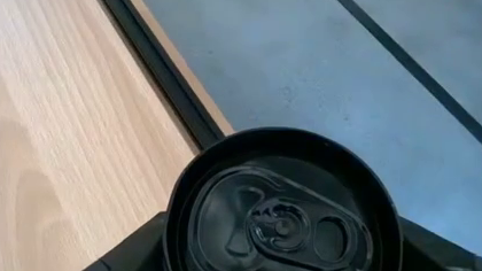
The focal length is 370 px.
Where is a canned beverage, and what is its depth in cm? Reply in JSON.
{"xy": [284, 239], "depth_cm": 9.0}
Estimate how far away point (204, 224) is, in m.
0.090
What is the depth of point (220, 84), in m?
1.375
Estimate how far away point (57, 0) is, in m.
0.314
